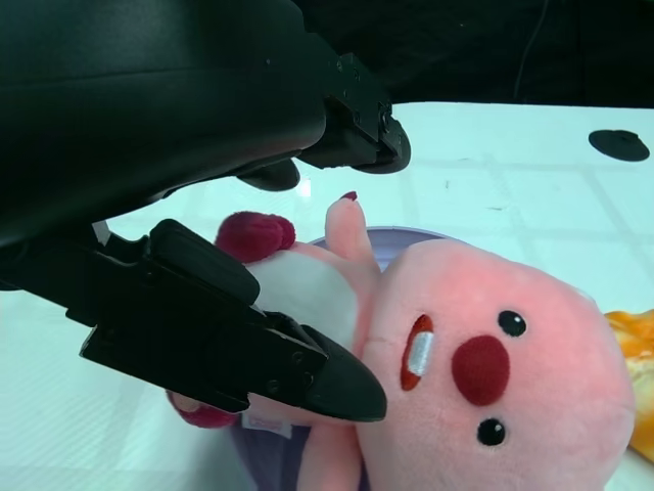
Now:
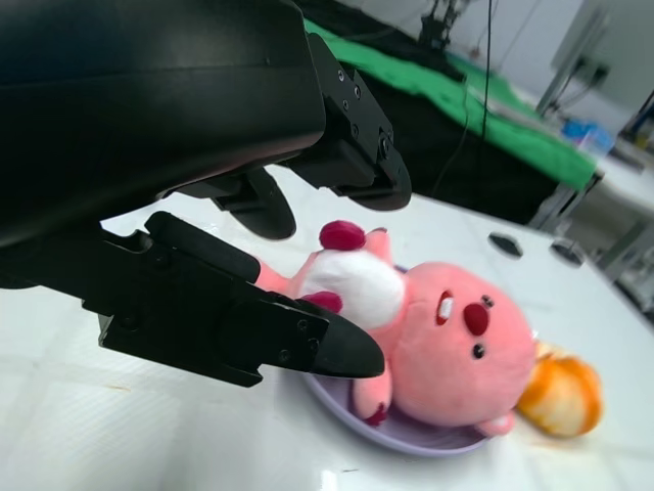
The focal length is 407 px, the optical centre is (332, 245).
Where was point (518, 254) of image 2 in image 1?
[639, 157]
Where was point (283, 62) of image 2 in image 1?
on the gripper
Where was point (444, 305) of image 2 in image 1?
[416, 348]
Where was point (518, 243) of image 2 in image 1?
[639, 141]
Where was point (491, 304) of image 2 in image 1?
[517, 330]
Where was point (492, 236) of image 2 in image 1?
[594, 138]
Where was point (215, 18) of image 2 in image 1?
on the gripper
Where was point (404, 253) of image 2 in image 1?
[443, 198]
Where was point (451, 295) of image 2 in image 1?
[431, 324]
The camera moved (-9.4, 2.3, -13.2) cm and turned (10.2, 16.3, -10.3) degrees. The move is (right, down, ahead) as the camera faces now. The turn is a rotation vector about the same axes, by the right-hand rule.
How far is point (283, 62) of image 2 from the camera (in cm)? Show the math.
Same point in image 1: it moves with the camera, so can't triangulate
Estimated depth ≈ 8.0 cm
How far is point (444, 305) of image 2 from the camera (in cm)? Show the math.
Same point in image 1: (416, 348)
Lens distortion: small
With the camera's turn undone = (416, 348) rotated by (-10.2, -16.3, 10.3) degrees = (273, 432)
Shift in x = 273 - 444 = -171 px
Pixels from centre = 273 - 332 = -59 px
Depth = (focal length × move right - pixels from centre × move ahead) / shift = (407 × (-9.4) - (-59) × (-13.2)) / (-171) = (-3825.8 - 778.8) / (-171) = -4604.6 / (-171) = 26.9 cm
